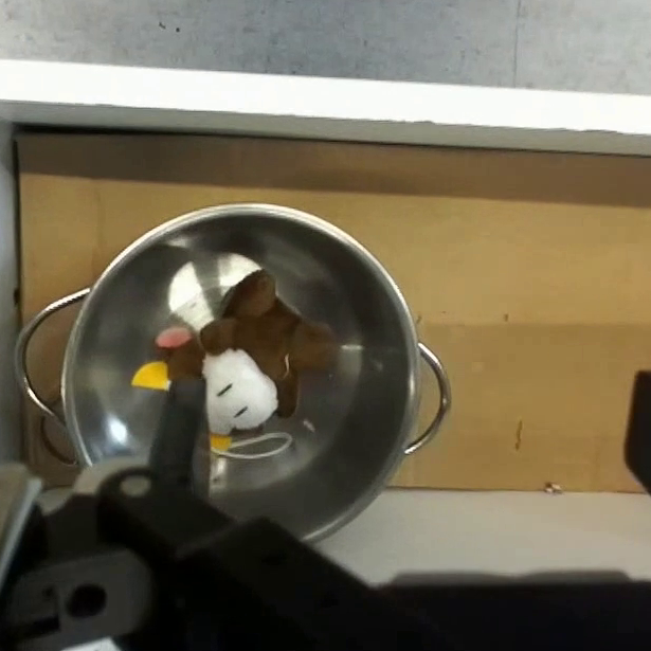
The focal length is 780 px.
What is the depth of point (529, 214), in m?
0.317
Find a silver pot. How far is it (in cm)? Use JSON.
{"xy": [307, 487], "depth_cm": 29.0}
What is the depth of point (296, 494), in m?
0.289
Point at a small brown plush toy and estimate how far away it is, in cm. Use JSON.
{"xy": [288, 344], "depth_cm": 28.8}
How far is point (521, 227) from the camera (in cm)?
31.8
